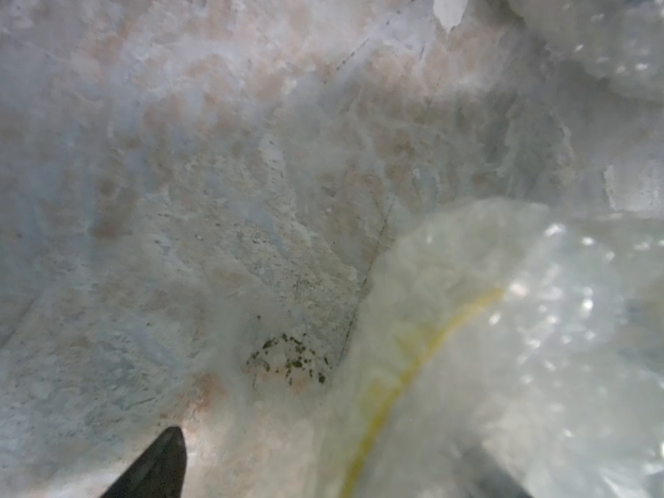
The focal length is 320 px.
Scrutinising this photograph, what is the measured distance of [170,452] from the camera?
0.080 metres

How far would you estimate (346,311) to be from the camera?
122 millimetres

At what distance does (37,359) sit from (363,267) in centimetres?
10.8

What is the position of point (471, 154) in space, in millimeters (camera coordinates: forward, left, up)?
(136, -57, 37)

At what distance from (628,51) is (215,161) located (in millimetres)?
114

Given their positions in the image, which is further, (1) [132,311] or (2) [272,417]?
(2) [272,417]

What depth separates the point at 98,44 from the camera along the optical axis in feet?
0.277

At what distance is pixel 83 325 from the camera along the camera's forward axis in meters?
0.090

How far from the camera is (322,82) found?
109 millimetres

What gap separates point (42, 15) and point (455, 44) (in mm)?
134

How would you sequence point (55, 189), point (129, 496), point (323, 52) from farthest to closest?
1. point (323, 52)
2. point (55, 189)
3. point (129, 496)

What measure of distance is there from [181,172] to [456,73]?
0.109m

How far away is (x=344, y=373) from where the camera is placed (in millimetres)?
124

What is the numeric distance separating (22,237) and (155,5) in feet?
0.236

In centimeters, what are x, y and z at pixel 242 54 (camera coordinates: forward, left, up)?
(9.8, 2.8, 5.7)

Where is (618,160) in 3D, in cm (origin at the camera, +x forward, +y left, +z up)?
(17.3, -14.6, 4.2)

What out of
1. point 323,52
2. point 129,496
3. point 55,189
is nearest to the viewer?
point 129,496

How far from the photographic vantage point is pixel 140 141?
91mm

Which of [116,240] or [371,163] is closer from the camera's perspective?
[116,240]

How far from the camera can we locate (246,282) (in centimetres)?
10.7

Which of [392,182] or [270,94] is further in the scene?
[392,182]

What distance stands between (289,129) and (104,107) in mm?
54

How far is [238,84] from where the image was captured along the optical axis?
0.099m
